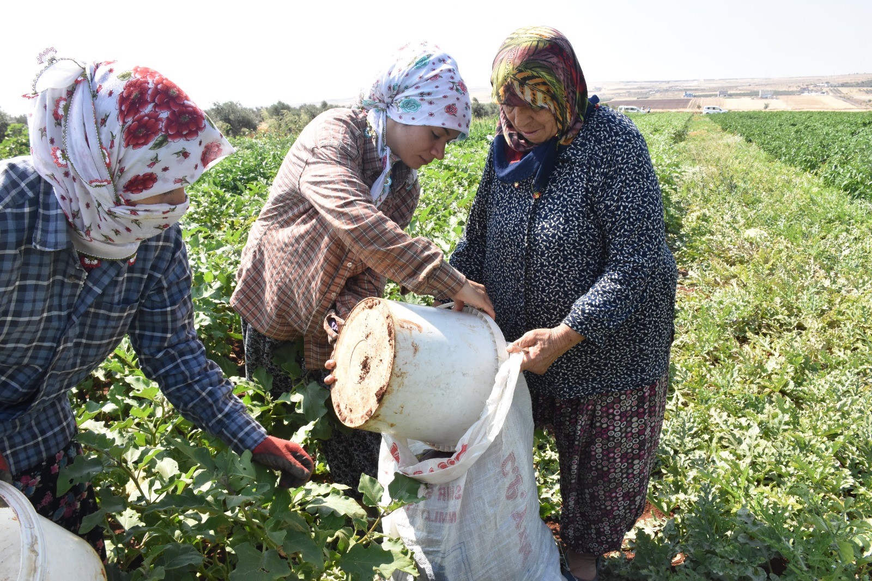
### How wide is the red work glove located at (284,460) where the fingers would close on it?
9 cm

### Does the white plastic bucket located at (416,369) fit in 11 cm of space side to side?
No

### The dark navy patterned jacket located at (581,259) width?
53 cm

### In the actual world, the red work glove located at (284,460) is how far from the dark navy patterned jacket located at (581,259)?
75 cm

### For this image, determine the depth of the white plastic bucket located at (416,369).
154 cm

